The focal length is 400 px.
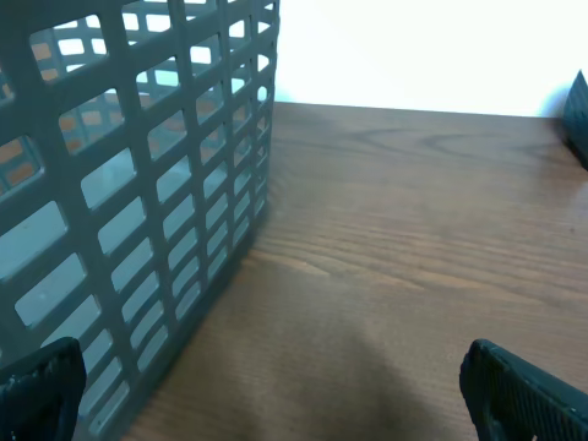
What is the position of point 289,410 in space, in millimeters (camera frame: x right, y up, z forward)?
(-3, -115, 240)

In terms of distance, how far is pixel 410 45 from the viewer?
20.95 inches

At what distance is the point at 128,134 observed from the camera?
14.0cm

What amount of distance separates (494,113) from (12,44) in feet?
1.96

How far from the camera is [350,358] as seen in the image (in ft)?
0.88

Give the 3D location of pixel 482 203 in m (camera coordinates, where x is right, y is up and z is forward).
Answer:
(0.185, 0.016, 0.403)

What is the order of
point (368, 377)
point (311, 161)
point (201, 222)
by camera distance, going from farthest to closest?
point (311, 161) → point (368, 377) → point (201, 222)

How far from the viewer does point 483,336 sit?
0.28 m

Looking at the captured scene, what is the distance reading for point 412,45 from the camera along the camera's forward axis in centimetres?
53.2

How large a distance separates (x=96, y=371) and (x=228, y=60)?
0.16m

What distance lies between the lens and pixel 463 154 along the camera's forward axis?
477 millimetres

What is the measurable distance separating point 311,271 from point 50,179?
0.24m

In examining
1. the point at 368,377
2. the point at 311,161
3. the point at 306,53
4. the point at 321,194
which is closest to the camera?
the point at 368,377

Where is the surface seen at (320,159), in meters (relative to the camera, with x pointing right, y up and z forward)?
(0.030, 0.071, 0.471)

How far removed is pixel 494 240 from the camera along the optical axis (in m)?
0.36

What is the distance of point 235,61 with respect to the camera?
0.675ft

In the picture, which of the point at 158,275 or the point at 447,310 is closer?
the point at 158,275

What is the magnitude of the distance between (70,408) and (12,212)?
0.06m

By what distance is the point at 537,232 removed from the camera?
370 millimetres

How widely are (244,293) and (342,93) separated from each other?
384mm

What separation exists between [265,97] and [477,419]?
0.22 m

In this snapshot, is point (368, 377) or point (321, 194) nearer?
point (368, 377)

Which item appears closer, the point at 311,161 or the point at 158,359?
the point at 158,359
